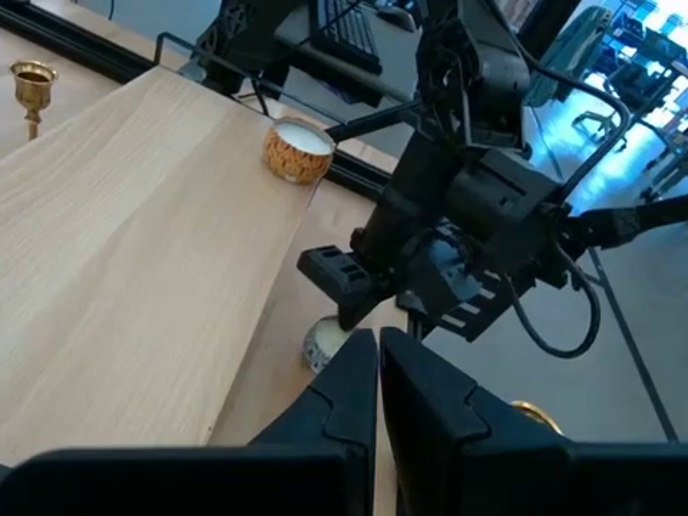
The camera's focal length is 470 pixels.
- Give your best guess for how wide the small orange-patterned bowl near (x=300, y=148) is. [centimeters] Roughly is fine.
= 6
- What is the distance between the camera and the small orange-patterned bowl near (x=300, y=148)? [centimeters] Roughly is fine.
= 40
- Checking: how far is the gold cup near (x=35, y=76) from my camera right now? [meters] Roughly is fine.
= 0.36
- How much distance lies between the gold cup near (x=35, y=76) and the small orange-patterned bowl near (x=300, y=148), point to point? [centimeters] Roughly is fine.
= 22
